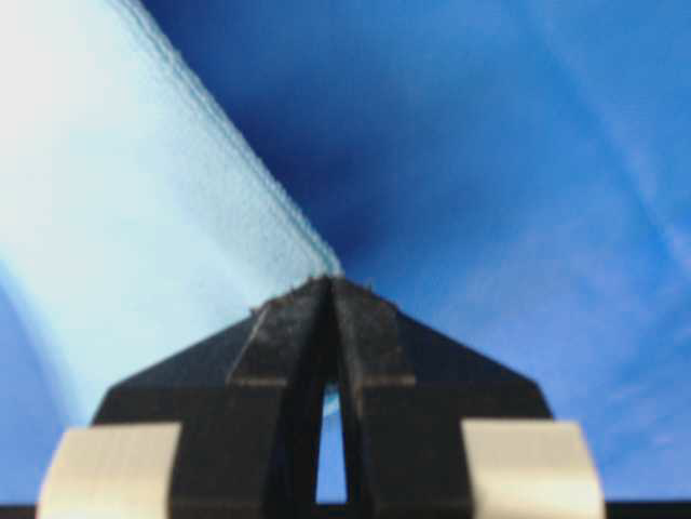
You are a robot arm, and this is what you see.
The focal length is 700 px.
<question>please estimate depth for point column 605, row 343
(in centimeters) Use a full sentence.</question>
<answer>Looking through the camera, point column 605, row 343 is about 25.2 cm away.</answer>
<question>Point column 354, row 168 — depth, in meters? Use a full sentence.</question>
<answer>Seen from the camera, point column 354, row 168 lies at a depth of 0.259 m.</answer>
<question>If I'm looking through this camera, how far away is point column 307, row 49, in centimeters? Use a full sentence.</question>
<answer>The camera sees point column 307, row 49 at a depth of 26.2 cm.</answer>
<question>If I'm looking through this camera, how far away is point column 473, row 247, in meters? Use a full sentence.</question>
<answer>Along the camera's viewing axis, point column 473, row 247 is 0.256 m out.</answer>
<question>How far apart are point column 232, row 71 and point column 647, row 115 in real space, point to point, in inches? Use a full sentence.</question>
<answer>Measured point to point, point column 232, row 71 and point column 647, row 115 are 6.0 in apart.</answer>
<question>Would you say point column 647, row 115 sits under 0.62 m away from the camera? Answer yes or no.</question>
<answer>Yes</answer>
